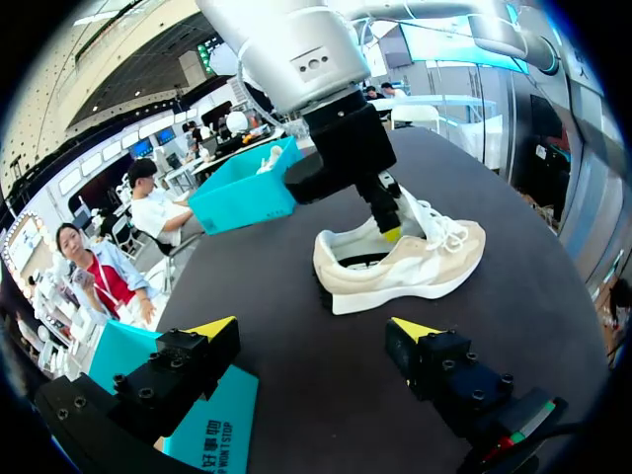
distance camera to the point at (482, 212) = 353 mm.
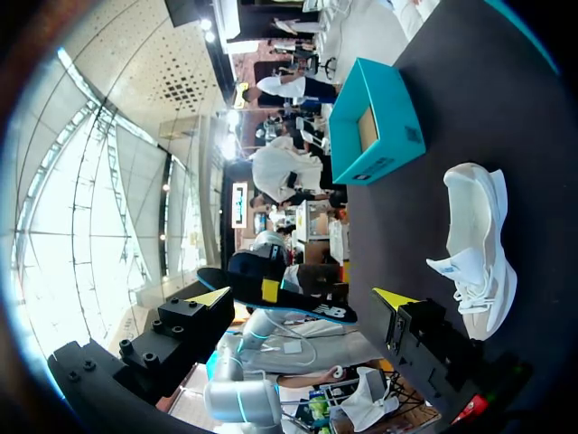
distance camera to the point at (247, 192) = 7453 mm.
